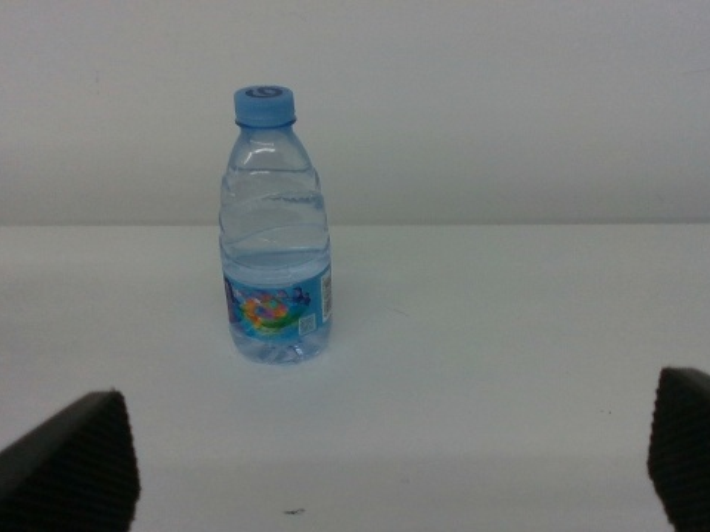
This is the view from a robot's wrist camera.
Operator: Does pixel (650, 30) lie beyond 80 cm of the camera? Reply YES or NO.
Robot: NO.
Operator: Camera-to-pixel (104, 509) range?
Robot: Roughly 11.1 cm.
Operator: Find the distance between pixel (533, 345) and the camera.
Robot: Roughly 44.6 cm.
